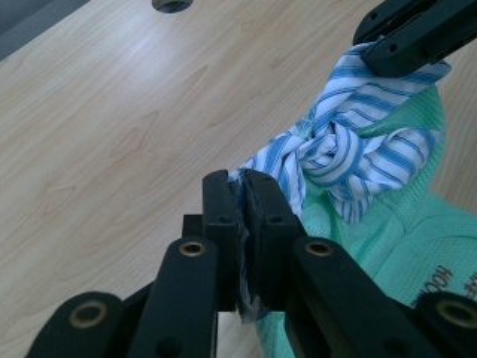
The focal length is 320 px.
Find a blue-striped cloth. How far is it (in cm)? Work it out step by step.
Pixel: (359, 167)
Endpoints: (317, 100), (404, 184)
Apparent size = √((404 - 317)² + (184 - 100)²) = 121 px
Physical size ≈ 4.4 cm
Depth = focal length · physical size / apparent size = 320 · 4.4 / 121 = 11.6 cm
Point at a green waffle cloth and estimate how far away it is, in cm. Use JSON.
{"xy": [416, 240], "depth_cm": 21.4}
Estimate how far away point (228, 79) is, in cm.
31.0
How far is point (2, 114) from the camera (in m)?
0.307
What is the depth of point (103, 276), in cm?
22.8
